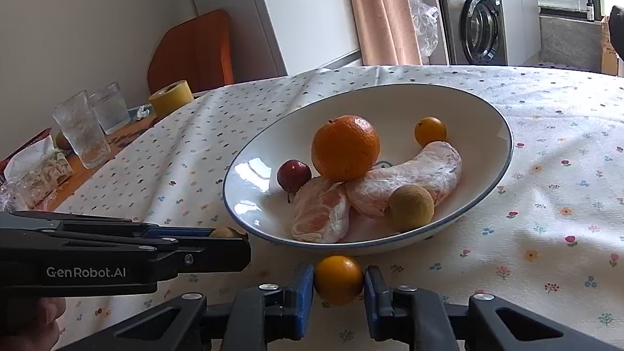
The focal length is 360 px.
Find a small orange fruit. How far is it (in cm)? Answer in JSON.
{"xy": [338, 280], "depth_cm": 12.4}
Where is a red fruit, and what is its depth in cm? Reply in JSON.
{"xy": [294, 175], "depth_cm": 26.1}
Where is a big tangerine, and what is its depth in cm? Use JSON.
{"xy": [345, 148], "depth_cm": 21.0}
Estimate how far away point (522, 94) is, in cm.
33.6
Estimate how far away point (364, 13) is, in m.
1.148
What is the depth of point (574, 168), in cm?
21.9
